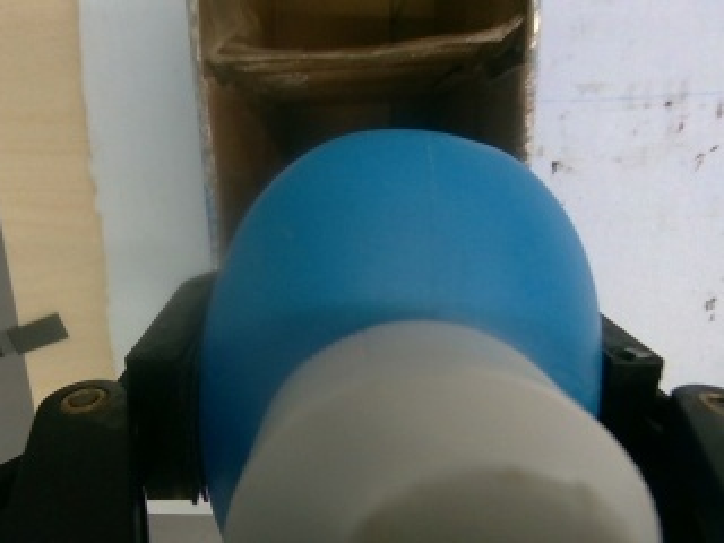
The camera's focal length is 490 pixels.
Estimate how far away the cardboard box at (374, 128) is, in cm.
15.4
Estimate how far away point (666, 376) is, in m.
0.342
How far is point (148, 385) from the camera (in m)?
0.086
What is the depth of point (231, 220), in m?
0.181
